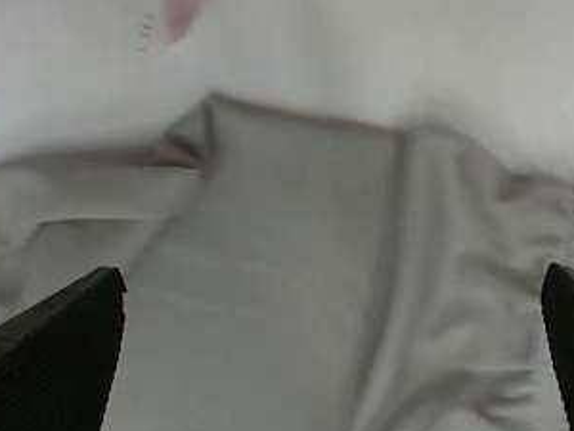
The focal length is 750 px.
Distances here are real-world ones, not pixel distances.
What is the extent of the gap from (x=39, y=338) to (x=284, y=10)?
188 mm

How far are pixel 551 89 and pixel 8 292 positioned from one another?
0.701ft

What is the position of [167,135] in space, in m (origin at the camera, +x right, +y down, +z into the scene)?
(-0.043, -0.029, 0.273)

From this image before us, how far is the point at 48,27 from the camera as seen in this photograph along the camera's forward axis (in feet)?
0.898

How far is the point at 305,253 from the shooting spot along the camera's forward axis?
0.280m

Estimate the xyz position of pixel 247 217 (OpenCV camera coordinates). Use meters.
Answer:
(-0.014, 0.000, 0.279)

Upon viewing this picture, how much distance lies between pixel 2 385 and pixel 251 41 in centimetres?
19.5

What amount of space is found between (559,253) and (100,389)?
18.7cm

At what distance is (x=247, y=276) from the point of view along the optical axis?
0.922 ft

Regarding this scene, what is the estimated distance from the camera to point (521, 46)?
27.1cm

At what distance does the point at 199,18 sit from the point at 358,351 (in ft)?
0.448

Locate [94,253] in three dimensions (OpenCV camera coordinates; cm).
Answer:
(-6.9, 1.4, 27.8)

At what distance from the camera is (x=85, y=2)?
0.894 feet

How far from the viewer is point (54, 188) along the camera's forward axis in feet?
0.910

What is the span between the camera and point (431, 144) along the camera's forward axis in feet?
0.898

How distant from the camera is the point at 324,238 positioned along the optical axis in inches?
10.97

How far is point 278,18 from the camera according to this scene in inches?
10.71

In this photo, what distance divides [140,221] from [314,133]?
7.1 centimetres
